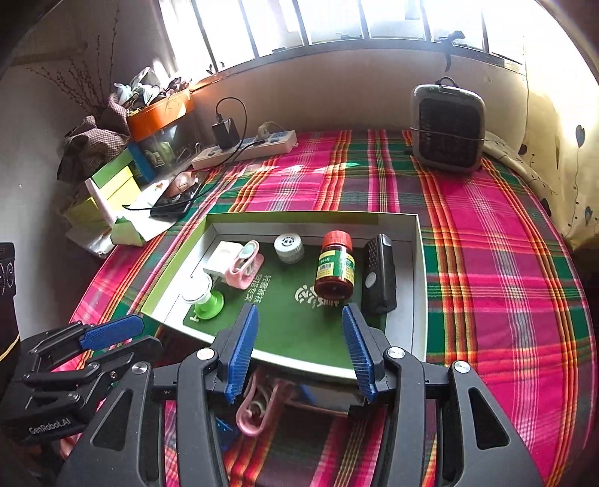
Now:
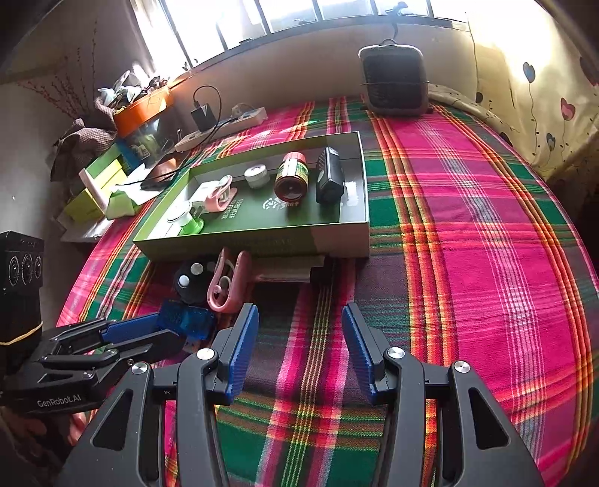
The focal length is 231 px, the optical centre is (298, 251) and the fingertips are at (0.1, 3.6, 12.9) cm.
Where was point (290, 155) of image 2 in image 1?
[335, 238]
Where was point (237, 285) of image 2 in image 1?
[269, 416]
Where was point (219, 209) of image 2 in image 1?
[242, 287]
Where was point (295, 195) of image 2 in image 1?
[338, 296]
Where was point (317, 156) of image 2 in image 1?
[365, 239]
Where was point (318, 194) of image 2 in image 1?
[367, 306]
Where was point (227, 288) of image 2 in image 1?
[258, 414]
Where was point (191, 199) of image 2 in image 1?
[209, 263]
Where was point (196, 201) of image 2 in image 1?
[215, 271]
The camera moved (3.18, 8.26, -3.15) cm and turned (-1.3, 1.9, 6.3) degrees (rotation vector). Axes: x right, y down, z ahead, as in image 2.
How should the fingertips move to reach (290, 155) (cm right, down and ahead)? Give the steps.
In image 1: (335, 238)
Lens distortion: too large to triangulate
Depth by eye ≈ 22.9 cm
Right of the camera ≈ -0.8 cm
Down from the camera ≈ -10.1 cm
From the fingertips = (right, down, depth) − fingertips = (-0.8, -10.1, 22.9) − (0.1, 3.6, 12.9) = (-0.9, -13.7, 10.0) cm
Would the fingertips close on that exact spot? no
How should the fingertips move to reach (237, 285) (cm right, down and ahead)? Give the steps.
In image 1: (269, 416)
Lens distortion: too large to triangulate
Depth by eye ≈ 15.5 cm
Right of the camera = (x − centre x) × depth ÷ focal length = (237 − 298) × 15.5 ÷ 231 = -4.1 cm
Down from the camera = (y − centre y) × depth ÷ focal length = (285 − 251) × 15.5 ÷ 231 = 2.3 cm
From the fingertips = (right, down, depth) − fingertips = (-4.1, 2.3, 15.5) − (0.1, 3.6, 12.9) = (-4.2, -1.3, 2.6) cm
Would the fingertips close on that exact spot? no
